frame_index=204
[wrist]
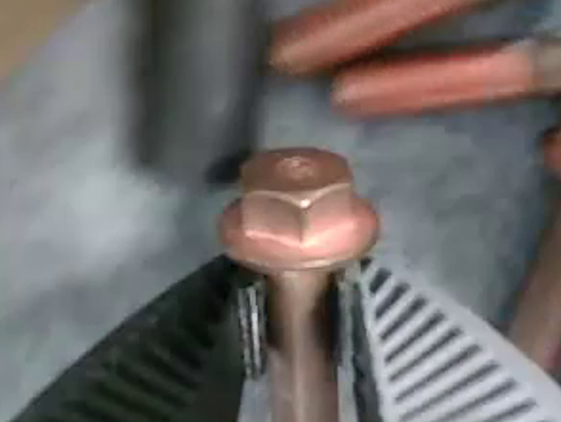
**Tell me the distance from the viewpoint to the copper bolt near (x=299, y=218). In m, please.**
about 0.099 m

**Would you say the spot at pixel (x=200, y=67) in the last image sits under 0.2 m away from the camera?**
yes

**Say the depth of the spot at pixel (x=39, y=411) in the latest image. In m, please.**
about 0.096 m

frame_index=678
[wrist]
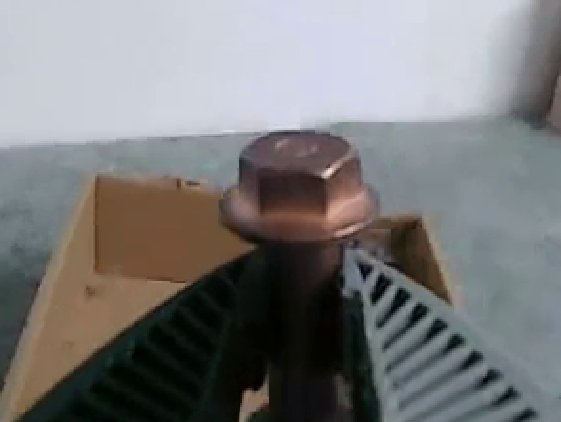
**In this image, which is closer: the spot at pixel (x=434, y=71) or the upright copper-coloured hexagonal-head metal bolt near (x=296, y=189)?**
the upright copper-coloured hexagonal-head metal bolt near (x=296, y=189)

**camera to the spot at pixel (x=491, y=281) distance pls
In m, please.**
about 0.456 m

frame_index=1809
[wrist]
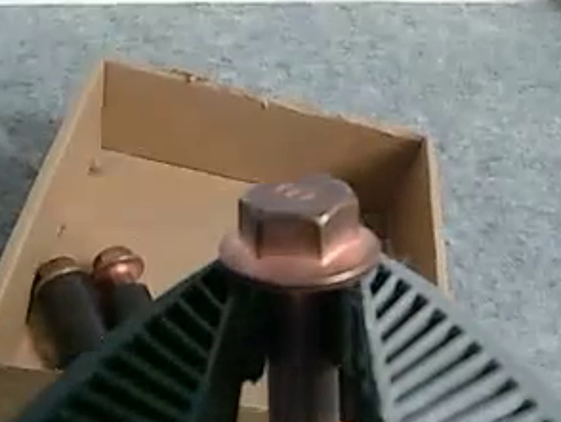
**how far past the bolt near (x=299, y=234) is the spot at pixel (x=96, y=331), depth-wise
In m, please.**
about 0.195 m

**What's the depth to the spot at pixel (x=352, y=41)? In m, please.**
about 0.535 m

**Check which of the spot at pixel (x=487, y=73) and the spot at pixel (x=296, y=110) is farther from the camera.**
the spot at pixel (x=487, y=73)

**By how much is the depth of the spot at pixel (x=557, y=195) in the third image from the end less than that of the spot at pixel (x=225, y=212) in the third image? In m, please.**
0.250 m

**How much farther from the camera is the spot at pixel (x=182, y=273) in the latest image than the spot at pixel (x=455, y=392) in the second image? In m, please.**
0.258 m

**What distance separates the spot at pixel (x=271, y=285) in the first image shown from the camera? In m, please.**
about 0.113 m

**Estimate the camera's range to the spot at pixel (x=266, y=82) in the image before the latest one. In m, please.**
about 0.552 m

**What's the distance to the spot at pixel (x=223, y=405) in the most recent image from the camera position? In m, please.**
about 0.110 m

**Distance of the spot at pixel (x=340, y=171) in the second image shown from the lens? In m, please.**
about 0.108 m

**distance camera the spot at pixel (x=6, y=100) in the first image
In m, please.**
about 0.138 m

